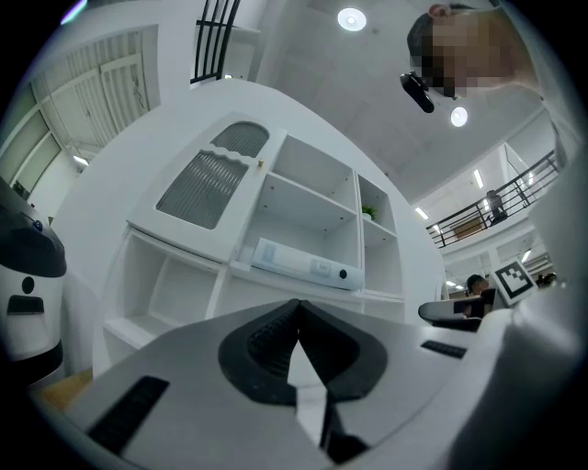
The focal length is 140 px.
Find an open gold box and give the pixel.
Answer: no open gold box in view
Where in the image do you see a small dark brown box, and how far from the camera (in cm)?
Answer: no small dark brown box in this image
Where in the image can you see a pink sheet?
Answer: not visible
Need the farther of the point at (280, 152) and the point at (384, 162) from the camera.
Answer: the point at (384, 162)
